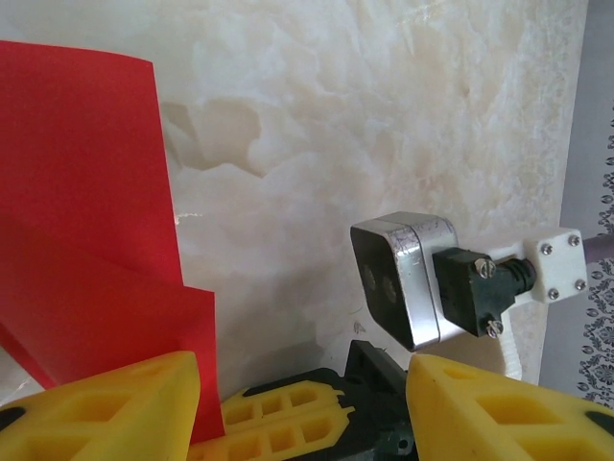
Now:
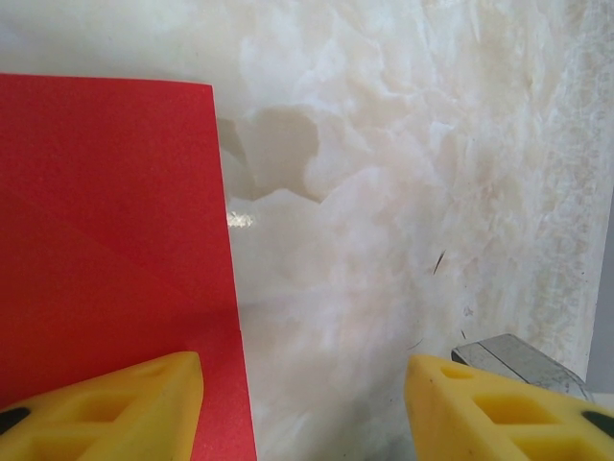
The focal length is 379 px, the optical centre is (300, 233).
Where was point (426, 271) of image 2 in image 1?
hidden
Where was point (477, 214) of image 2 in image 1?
[415, 202]
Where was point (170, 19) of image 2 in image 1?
[135, 26]
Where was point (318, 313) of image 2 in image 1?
[261, 270]
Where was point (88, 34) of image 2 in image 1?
[72, 34]
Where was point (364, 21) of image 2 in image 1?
[301, 32]
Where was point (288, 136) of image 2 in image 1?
[233, 121]
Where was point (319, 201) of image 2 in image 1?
[261, 176]
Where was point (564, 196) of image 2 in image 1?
[508, 195]
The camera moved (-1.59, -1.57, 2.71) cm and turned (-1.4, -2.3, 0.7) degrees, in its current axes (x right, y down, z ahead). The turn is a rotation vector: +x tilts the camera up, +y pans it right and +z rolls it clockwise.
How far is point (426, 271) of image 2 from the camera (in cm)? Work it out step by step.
Match in image 1: hidden, so can't triangulate
Depth by eye ≈ 17.5 cm
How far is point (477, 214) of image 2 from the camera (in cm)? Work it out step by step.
Match in image 1: (415, 202)
Lens distortion: small
Without the rotation = (415, 202) rotated by (1.4, 2.3, -0.7) degrees = (432, 191)
Parallax in x = 432 - 477 = -45 px
Pixels from centre = 432 - 300 = 132 px
Depth = (focal length * move right - pixels from centre * move ahead) / parallax = (379 * (-1.59) - 132 * 2.71) / (-45) = (-602.61 - 357.72) / (-45) = -960.33 / (-45) = 21.3 cm
